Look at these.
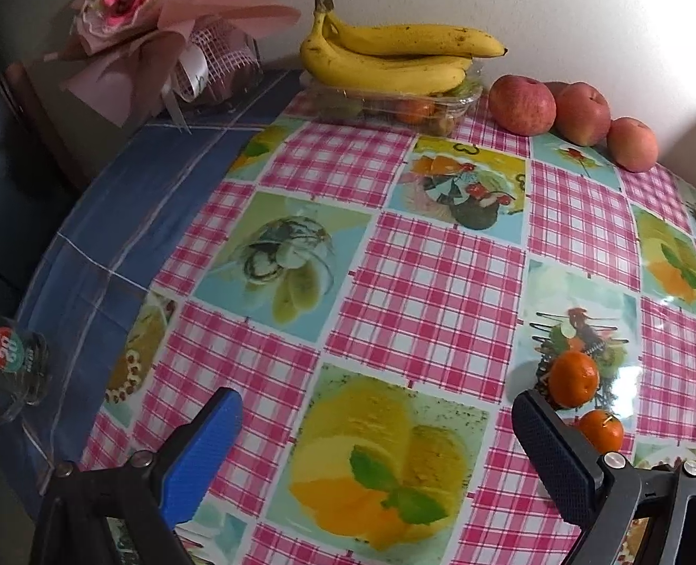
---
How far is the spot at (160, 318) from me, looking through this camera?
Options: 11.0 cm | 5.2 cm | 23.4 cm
23.4 cm

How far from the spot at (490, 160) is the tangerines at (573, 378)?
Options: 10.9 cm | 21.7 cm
21.7 cm

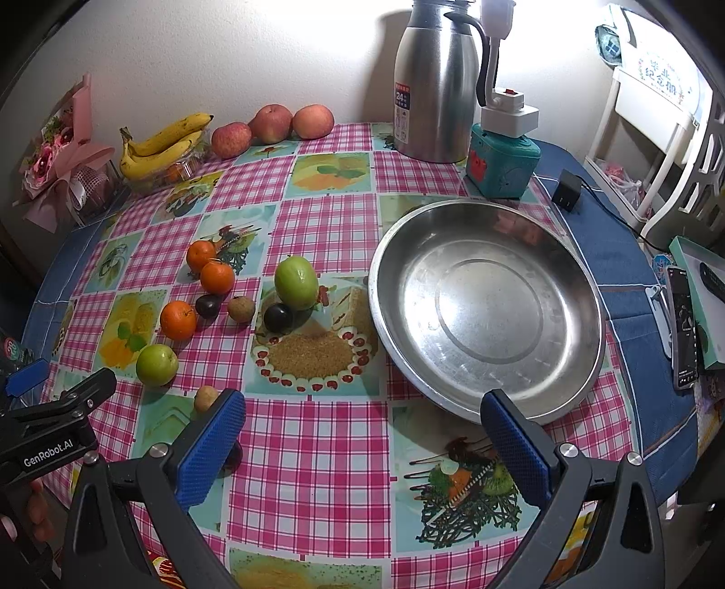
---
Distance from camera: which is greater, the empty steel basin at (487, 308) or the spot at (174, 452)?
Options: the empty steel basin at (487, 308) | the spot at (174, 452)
the empty steel basin at (487, 308)

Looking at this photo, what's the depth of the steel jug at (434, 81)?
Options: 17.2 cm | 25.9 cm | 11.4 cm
25.9 cm

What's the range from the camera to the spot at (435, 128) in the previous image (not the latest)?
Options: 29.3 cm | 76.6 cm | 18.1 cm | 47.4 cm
29.3 cm

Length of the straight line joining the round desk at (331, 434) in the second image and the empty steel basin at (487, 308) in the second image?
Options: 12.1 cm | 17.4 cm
17.4 cm

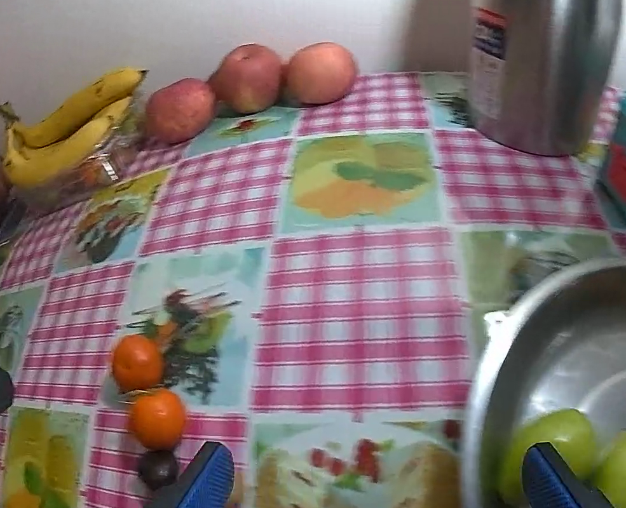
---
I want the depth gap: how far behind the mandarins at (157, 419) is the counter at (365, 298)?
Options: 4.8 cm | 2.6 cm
4.8 cm

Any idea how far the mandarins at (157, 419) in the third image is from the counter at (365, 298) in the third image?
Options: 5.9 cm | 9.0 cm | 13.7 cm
13.7 cm

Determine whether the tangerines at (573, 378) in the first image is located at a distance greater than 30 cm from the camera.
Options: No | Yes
No

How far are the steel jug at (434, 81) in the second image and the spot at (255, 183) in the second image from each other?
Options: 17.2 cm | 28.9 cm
28.9 cm

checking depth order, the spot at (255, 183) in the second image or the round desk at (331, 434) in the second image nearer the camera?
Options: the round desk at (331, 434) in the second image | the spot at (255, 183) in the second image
the round desk at (331, 434) in the second image

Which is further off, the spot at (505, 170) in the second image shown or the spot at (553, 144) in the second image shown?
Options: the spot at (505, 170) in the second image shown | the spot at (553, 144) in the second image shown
the spot at (553, 144) in the second image shown

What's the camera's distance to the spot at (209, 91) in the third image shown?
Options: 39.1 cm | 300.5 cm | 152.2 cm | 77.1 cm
39.1 cm

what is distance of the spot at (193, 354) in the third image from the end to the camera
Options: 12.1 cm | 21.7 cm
21.7 cm

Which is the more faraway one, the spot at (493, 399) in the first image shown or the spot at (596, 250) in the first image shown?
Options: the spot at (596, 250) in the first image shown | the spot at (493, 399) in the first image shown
the spot at (596, 250) in the first image shown

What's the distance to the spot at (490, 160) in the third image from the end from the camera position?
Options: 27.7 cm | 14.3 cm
27.7 cm

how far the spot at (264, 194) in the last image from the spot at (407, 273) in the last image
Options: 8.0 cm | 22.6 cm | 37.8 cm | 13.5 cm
13.5 cm

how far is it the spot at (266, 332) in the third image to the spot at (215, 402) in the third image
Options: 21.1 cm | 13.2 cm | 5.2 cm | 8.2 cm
5.2 cm

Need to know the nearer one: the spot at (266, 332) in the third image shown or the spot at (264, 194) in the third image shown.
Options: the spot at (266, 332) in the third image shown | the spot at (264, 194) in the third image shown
the spot at (266, 332) in the third image shown

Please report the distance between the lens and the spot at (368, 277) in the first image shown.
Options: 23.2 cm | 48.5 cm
23.2 cm

